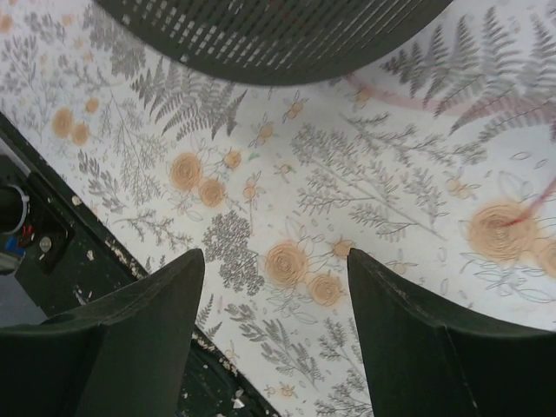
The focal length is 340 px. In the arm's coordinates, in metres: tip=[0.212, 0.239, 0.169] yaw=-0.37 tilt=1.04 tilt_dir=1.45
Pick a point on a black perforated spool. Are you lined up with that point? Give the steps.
Black perforated spool: at (263, 43)
Going straight down, the gripper lands at: (347, 255)
Gap right in the image: about -0.009 m
Gap up in the image: about 0.105 m
Image right, in the arm's axes = (cos(yaw), sin(yaw)) = (cos(-0.37), sin(-0.37)) = (0.932, -0.362)
Image up, in the arm's axes = (-sin(yaw), cos(yaw)) = (0.362, 0.932)
Move = gap right * image right + gap up * image up = -0.009 * (0.932, -0.362) + 0.105 * (0.362, 0.932) = (0.030, 0.101) m
Goal = tip + move = (0.212, 0.239) + (0.030, 0.101) = (0.242, 0.340) m
Length of the move = sqrt(0.030^2 + 0.101^2) = 0.105 m
Lined up (within 0.02 m)? 0.105 >= 0.02, so no
